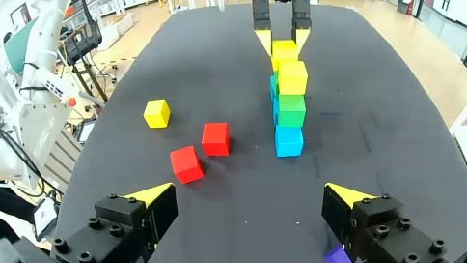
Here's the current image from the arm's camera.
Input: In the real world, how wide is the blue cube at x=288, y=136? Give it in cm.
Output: roughly 3.3cm
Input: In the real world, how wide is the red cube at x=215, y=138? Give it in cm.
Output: roughly 3.3cm
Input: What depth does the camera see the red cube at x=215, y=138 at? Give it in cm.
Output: roughly 24.0cm
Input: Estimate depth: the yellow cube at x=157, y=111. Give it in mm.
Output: roughly 272mm
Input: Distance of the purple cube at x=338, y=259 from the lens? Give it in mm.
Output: roughly 141mm
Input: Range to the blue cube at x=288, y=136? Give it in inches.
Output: roughly 9.4in
